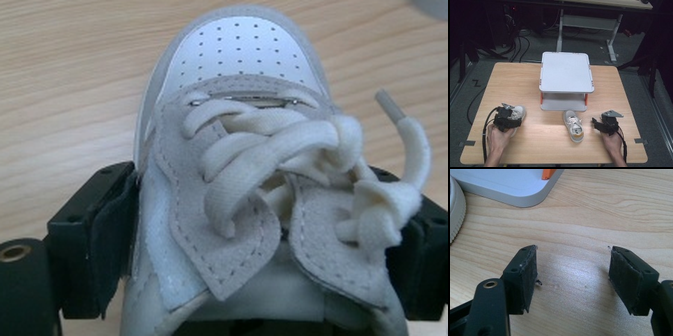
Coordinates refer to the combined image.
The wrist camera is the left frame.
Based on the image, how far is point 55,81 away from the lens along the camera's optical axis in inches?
5.87

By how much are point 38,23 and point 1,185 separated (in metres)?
0.08

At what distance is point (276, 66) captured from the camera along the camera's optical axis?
3.48 inches

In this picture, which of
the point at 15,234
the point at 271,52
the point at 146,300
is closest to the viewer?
the point at 146,300

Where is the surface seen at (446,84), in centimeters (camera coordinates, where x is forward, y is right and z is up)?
(15.5, 10.2, 3.9)

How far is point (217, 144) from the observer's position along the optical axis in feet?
0.22

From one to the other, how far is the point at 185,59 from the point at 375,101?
0.327 ft

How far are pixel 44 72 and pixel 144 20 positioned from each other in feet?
0.18

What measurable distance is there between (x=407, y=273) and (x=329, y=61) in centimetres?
11.4

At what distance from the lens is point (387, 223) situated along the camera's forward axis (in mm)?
59

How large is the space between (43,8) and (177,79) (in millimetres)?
123

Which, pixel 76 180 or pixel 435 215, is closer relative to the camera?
pixel 435 215

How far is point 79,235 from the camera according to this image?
6.4 centimetres

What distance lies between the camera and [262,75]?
0.278ft

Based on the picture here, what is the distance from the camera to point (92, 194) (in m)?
0.08

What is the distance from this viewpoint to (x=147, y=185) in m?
0.08

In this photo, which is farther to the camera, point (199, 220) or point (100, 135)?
point (100, 135)

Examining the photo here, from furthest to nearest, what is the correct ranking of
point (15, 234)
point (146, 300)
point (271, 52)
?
point (15, 234) → point (271, 52) → point (146, 300)

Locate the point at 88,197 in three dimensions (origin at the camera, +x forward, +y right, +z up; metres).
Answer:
(0.075, -0.032, -0.007)

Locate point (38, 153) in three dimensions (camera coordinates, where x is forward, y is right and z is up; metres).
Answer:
(0.139, -0.081, 0.006)

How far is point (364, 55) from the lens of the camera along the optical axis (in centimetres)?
15.8

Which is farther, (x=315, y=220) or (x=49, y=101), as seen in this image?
(x=49, y=101)
